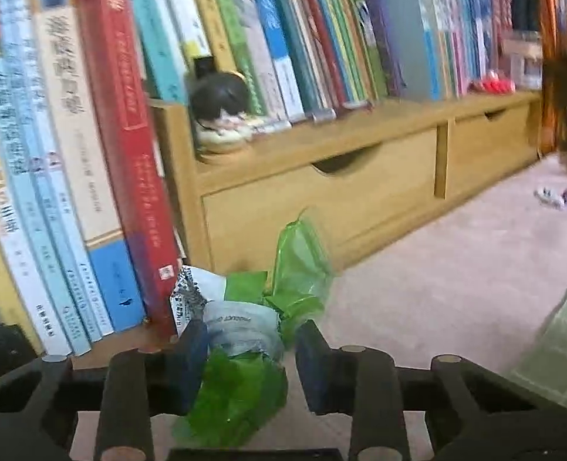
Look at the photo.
Between the green wrapper at (243, 386) and the spot at pixel (313, 424), which is at greater depth?
Answer:
spot at pixel (313, 424)
Which is further off, the spot at pixel (413, 336) or the spot at pixel (413, 235)?
Answer:
spot at pixel (413, 235)
what depth is the spot at pixel (299, 96) at
Measure in mm.
Answer:
331
From the camera, how far is the spot at pixel (324, 85) in mm?
Answer:
347
